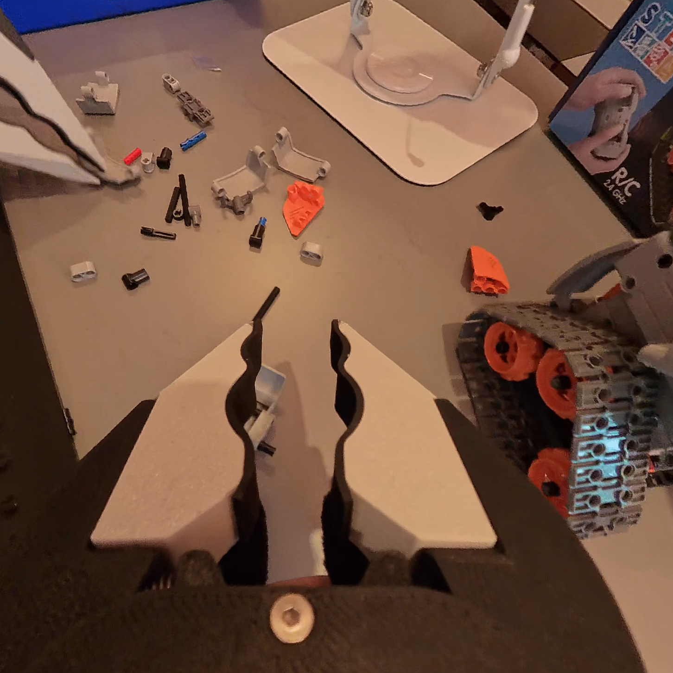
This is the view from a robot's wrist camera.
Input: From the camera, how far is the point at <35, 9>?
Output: 313mm from the camera.
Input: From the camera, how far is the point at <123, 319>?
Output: 225mm from the camera.
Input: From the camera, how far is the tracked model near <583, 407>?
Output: 167mm from the camera.
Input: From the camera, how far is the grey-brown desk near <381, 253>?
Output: 281mm from the camera.
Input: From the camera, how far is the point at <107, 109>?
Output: 291mm from the camera.
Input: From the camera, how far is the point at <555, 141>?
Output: 365mm from the camera.
